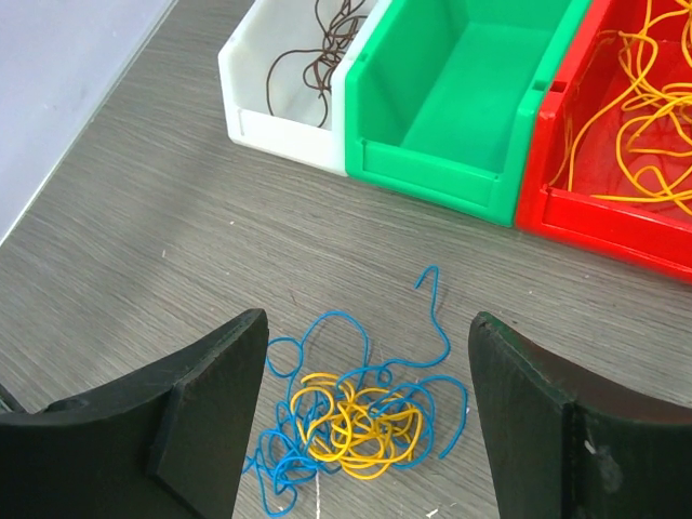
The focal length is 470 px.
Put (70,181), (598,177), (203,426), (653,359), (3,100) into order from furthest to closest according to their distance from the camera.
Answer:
(3,100), (70,181), (598,177), (653,359), (203,426)

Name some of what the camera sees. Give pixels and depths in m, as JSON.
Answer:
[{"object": "red bin", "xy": [656, 233], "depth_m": 0.217}, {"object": "white bin", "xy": [278, 130], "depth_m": 0.353}]

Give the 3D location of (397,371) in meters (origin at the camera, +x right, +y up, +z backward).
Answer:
(0.032, -0.069, -0.287)

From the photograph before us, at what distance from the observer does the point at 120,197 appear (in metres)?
0.465

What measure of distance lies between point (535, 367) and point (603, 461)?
0.032 meters

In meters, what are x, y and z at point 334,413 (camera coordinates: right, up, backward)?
(-0.006, -0.085, -0.258)

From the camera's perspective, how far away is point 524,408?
0.093 m

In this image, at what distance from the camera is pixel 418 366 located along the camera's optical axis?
0.280m

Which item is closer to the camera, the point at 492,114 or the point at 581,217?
the point at 581,217

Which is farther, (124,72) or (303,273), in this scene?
(124,72)

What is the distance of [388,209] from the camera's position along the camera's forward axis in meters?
0.336

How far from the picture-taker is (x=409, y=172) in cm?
29.2

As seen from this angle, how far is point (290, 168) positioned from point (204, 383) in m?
0.310

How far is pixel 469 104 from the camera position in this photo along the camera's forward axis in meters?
0.340

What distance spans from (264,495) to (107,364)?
18.2 centimetres

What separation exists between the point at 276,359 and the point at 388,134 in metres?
0.176

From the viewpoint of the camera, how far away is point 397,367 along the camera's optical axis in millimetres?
288

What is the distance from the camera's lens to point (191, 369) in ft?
0.316
